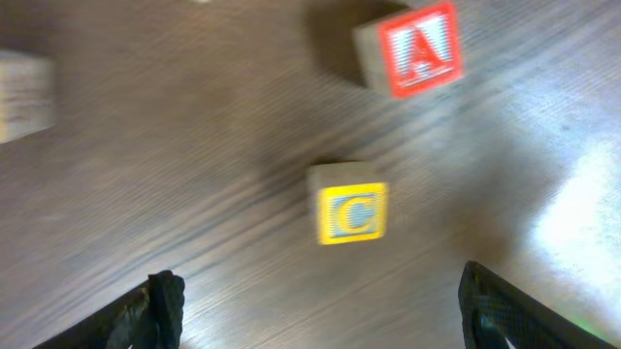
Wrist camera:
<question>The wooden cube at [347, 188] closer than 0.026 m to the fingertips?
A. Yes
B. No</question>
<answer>B. No</answer>
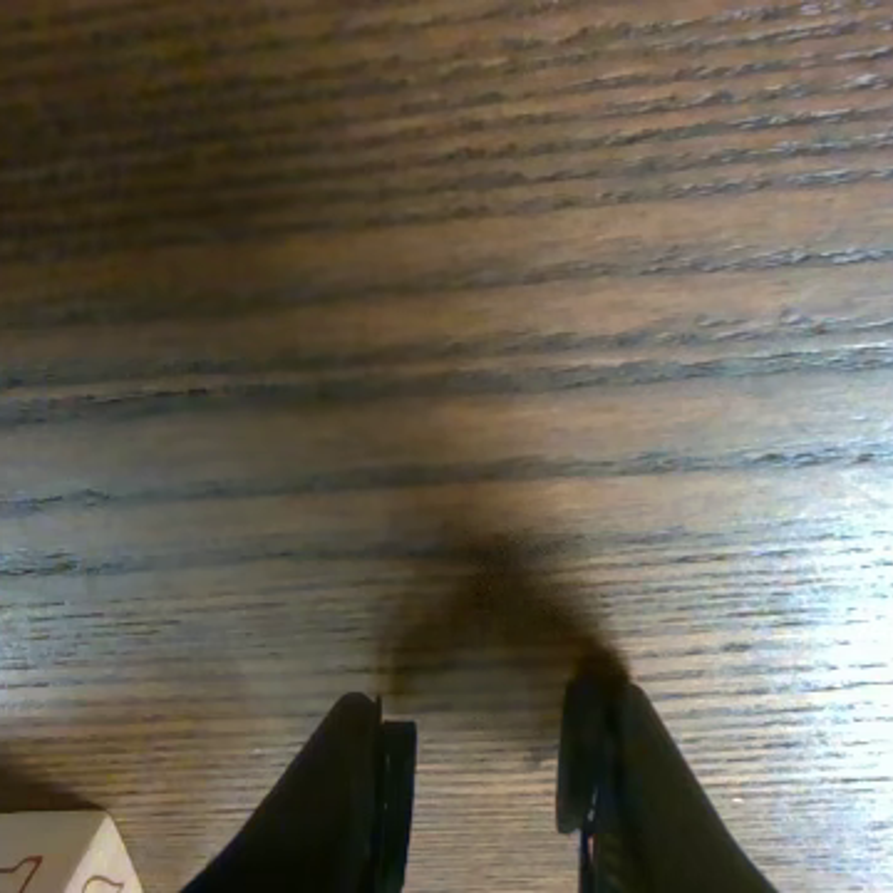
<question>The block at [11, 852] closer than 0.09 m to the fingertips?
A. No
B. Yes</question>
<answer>B. Yes</answer>
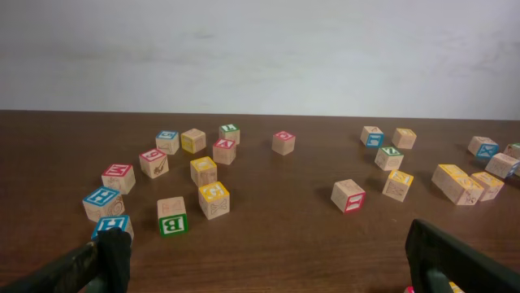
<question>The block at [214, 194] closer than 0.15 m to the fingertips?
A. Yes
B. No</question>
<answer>B. No</answer>
